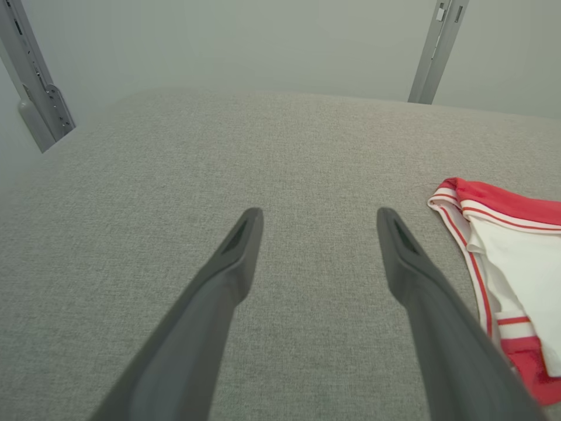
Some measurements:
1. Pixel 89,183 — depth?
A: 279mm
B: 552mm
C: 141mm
A: 279mm
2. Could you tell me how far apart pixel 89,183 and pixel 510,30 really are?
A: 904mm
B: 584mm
A: 904mm
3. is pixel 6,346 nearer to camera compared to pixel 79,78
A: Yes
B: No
A: Yes
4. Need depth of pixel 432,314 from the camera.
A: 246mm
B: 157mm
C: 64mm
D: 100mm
C: 64mm
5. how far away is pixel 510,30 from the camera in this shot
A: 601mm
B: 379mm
A: 601mm
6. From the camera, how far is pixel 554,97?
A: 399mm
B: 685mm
B: 685mm
